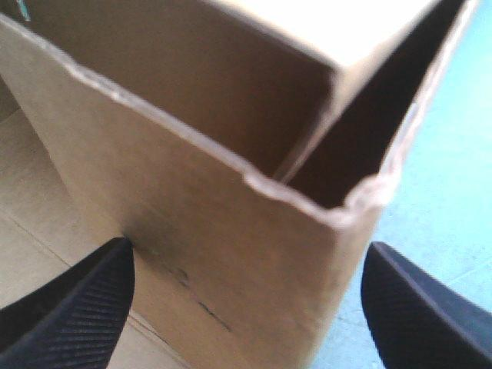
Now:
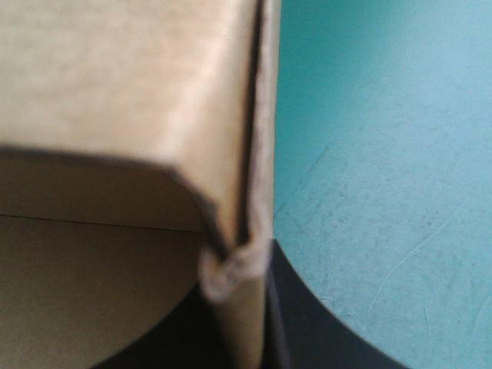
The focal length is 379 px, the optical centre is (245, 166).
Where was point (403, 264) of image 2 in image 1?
hidden
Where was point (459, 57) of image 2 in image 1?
out of view
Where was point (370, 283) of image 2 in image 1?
hidden
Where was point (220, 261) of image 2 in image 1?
on the gripper
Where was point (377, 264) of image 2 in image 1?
hidden
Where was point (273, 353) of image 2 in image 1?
on the gripper
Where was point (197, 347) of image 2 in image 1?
on the gripper
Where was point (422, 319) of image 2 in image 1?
hidden
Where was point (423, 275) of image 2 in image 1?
hidden
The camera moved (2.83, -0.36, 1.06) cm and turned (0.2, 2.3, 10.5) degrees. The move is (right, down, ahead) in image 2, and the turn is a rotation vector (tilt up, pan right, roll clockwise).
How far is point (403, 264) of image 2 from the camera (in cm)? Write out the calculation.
In image 1: hidden, so can't triangulate
Estimated depth: about 22.3 cm
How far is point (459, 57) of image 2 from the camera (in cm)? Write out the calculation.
In image 1: out of view, so can't triangulate
Estimated depth: about 30.5 cm
